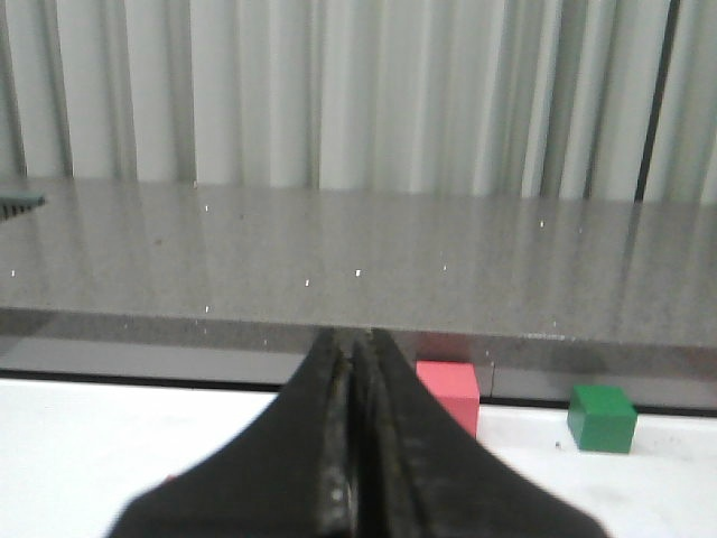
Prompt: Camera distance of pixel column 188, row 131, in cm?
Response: Roughly 122.7 centimeters.

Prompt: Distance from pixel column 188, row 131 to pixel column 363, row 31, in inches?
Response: Roughly 17.4 inches.

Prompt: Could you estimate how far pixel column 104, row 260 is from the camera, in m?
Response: Roughly 0.774 meters.

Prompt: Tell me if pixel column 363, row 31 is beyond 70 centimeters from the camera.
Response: Yes.

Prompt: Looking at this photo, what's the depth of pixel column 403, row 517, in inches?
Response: Roughly 2.5 inches.

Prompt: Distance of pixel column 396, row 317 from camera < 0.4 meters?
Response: No.

